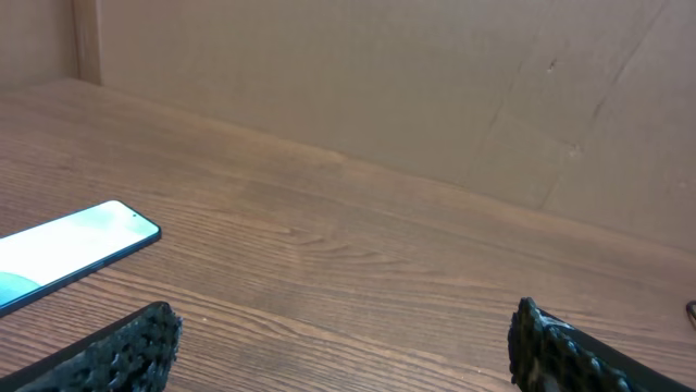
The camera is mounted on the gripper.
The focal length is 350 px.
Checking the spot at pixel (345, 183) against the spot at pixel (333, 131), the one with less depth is the spot at pixel (345, 183).
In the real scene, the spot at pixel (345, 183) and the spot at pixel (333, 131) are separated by 12.7 cm, point to point.
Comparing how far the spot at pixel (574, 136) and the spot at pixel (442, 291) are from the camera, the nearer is the spot at pixel (442, 291).
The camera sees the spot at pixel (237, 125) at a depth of 62.2 cm.
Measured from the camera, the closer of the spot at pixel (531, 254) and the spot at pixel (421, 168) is the spot at pixel (531, 254).
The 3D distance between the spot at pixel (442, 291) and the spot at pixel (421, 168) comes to 29.3 cm.
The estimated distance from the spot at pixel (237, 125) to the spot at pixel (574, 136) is 56.9 cm.
